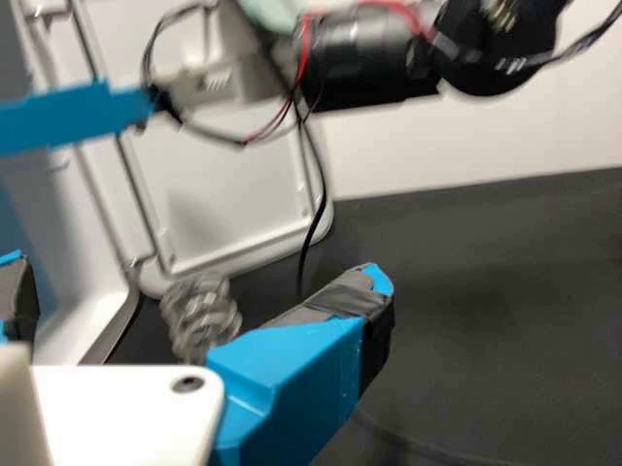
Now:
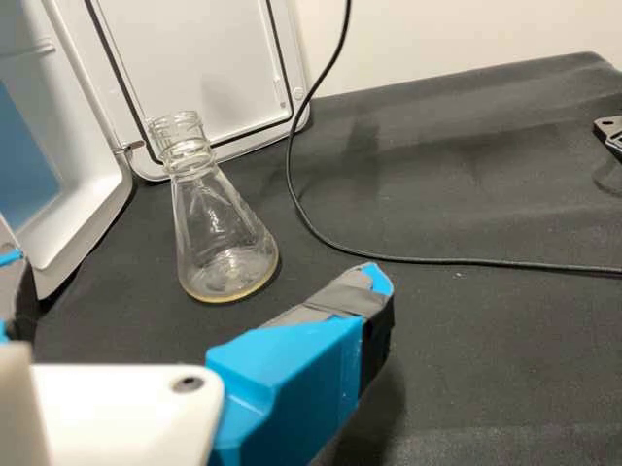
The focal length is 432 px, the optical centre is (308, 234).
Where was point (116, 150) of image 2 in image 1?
[125, 268]
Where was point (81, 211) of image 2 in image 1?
[77, 339]
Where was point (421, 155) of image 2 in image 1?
[463, 287]
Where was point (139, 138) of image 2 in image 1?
[150, 248]
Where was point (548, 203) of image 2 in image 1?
out of view
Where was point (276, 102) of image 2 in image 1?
[297, 211]
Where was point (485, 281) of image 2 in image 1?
out of view
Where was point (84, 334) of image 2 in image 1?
out of view
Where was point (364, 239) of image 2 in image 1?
[411, 413]
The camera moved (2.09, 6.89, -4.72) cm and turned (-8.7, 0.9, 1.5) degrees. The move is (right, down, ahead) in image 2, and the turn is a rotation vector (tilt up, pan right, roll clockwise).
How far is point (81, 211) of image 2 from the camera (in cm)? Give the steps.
Match in image 1: (77, 339)
Lens distortion: small
Corrected for the turn = (77, 339) rotated by (8.7, -0.9, -1.5) degrees = (76, 278)
Disparity in y = 278 - 211 = 67 px
Pixels from centre = 278 - 234 = 44 px
Depth = (focal length × move down - pixels from centre × move ahead) / disparity = (432 × 6.89 - 44 × (-4.72)) / 67 = (2976.48 - (-207.68)) / 67 = 3184.16 / 67 = 47.5 cm
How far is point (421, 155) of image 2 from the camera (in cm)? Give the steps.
Match in image 1: (463, 287)
Lens distortion: small
Corrected for the turn = (463, 287) rotated by (8.7, -0.9, -1.5) degrees = (455, 217)
Disparity in y = 217 - 155 = 62 px
Pixels from centre = 217 - 234 = -17 px
Depth = (focal length × move down - pixels from centre × move ahead) / disparity = (432 × 6.89 - (-17) × (-4.72)) / 62 = (2976.48 - 80.24) / 62 = 2896.24 / 62 = 46.7 cm
